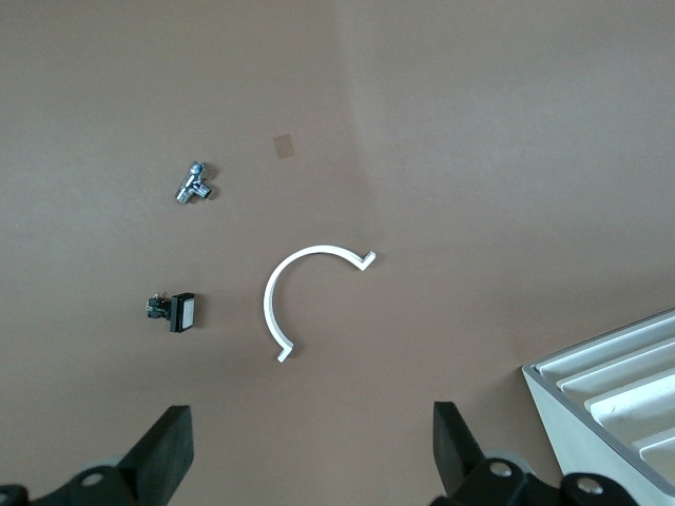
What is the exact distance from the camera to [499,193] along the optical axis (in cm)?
56.0

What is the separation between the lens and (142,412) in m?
0.600

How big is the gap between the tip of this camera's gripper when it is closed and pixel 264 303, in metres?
0.407

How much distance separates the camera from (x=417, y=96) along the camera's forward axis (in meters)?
0.547

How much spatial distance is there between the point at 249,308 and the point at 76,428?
0.322 m

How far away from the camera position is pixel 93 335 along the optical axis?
0.587 meters

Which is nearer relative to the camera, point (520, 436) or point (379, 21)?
point (379, 21)

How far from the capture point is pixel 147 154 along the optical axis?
0.559m

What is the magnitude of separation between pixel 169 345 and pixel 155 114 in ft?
1.062

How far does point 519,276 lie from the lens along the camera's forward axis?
22.52 inches

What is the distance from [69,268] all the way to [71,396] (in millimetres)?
192

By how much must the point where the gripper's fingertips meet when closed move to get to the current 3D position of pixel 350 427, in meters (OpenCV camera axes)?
(0.025, 0.187, 0.434)

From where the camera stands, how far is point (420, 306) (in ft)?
1.896

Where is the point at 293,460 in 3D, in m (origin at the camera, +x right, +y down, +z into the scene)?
(-0.070, 0.302, 0.605)

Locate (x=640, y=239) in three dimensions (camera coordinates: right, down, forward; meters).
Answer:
(0.418, -0.025, 0.564)

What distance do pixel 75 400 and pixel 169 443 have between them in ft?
1.956

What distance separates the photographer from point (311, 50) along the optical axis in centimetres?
54.2

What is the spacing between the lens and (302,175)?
22.05 inches

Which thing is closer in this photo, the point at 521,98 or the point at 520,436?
the point at 521,98

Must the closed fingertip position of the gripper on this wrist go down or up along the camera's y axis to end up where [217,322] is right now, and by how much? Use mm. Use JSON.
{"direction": "down", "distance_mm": 30}

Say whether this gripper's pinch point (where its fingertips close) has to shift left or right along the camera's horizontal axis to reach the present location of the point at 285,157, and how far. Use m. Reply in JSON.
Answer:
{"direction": "left", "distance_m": 0.065}

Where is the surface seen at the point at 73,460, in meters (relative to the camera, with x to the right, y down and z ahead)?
(-0.401, 0.304, 0.608)

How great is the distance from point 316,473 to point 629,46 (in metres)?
0.737

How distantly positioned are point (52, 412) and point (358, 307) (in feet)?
1.574
